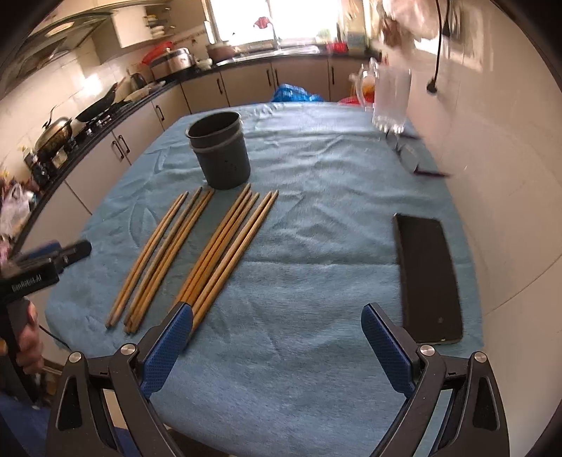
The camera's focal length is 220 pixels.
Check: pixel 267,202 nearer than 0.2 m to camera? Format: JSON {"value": false}
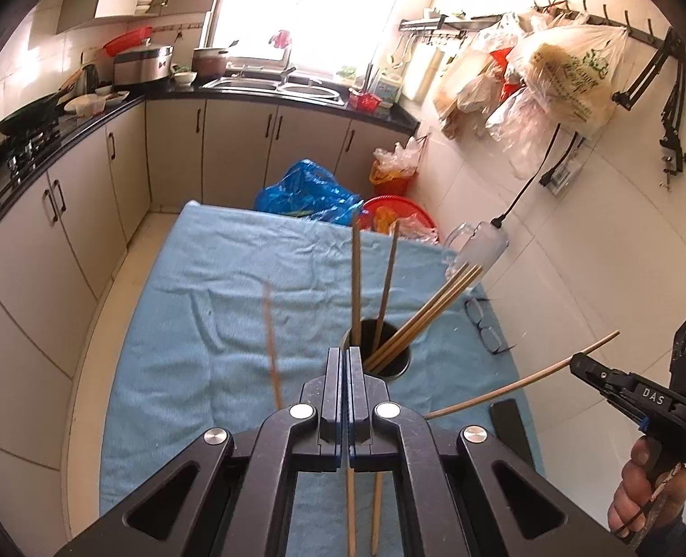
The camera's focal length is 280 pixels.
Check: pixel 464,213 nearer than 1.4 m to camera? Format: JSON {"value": true}
